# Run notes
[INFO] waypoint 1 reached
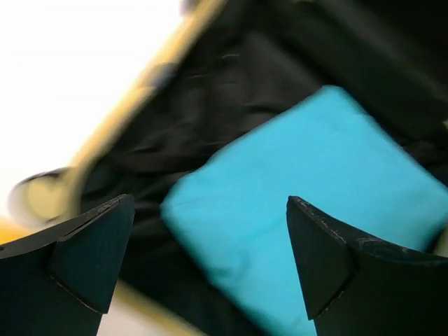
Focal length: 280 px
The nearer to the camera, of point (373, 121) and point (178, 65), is point (178, 65).
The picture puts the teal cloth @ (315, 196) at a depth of 35.0 cm.
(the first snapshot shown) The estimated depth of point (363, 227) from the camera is 34.5 cm.
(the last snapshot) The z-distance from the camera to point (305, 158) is 35.6 cm.
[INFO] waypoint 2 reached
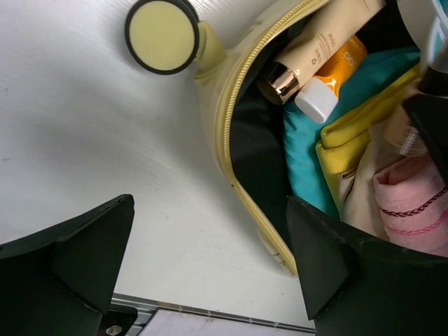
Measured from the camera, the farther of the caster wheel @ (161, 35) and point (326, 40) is point (326, 40).
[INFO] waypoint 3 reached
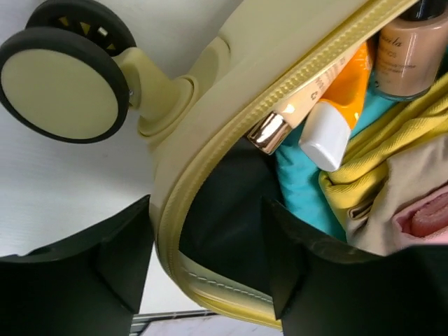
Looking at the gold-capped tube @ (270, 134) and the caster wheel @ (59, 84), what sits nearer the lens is the caster wheel.
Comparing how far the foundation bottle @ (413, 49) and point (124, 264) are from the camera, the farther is the foundation bottle @ (413, 49).
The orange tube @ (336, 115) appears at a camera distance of 16.2 cm.
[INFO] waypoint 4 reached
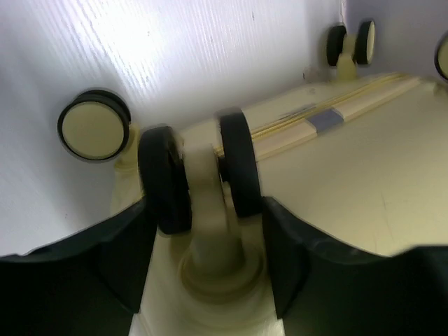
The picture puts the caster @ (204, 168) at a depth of 12.8 cm.
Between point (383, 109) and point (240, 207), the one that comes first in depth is point (240, 207).
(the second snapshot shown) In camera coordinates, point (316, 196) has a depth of 33.1 cm.
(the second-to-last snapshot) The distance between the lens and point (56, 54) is 9.9 cm.
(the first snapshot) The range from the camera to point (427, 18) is 31.9 cm.
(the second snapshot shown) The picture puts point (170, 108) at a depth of 27.7 cm.
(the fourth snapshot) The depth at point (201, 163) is 12.9 cm.
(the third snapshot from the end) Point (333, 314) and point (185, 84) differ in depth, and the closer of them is point (333, 314).
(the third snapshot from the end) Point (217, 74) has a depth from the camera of 20.5 cm.
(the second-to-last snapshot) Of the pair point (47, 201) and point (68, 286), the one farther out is point (47, 201).
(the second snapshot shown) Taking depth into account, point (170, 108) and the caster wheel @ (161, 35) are 8.6 cm apart.
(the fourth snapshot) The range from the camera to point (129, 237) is 10.1 cm.
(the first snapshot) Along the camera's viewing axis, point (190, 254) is 33.1 cm out.
